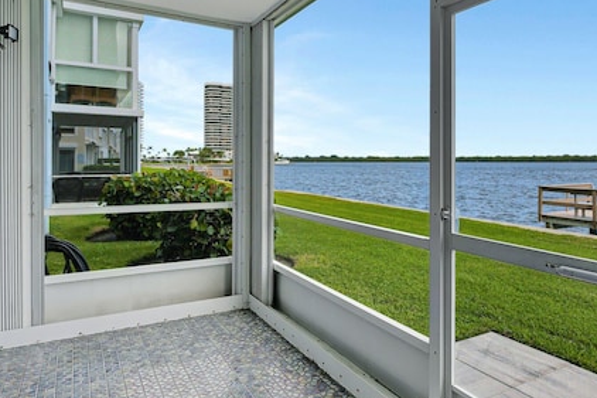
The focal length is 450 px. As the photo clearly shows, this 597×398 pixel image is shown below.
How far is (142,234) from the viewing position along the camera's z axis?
3887 mm

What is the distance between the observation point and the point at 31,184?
3341 millimetres

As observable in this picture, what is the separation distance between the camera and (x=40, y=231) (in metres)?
3.38

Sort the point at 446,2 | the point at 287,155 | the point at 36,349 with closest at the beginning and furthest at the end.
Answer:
the point at 446,2
the point at 36,349
the point at 287,155

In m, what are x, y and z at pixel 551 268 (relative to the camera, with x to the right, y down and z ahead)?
(0.91, 0.25, 1.61)

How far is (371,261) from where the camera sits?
4.04m

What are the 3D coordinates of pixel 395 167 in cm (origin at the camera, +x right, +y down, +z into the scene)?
(60, -20, 278)

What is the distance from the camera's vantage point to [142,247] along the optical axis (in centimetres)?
388

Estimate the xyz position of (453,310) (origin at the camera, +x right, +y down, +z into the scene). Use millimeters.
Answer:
(701, 501, 2061)

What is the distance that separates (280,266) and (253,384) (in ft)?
3.92

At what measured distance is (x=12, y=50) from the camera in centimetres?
320

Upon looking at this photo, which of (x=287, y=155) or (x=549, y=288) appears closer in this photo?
(x=549, y=288)

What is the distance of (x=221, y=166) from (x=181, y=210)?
516mm

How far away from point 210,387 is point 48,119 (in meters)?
2.26

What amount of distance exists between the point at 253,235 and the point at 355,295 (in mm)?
1280

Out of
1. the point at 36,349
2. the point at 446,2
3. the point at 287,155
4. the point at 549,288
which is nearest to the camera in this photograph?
the point at 549,288

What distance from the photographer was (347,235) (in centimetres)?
416

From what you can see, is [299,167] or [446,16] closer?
[446,16]

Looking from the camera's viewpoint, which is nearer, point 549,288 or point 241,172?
point 549,288

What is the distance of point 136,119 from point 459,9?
2.74m

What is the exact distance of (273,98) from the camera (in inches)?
148

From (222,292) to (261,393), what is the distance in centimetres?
162

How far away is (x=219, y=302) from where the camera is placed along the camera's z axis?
13.1 ft
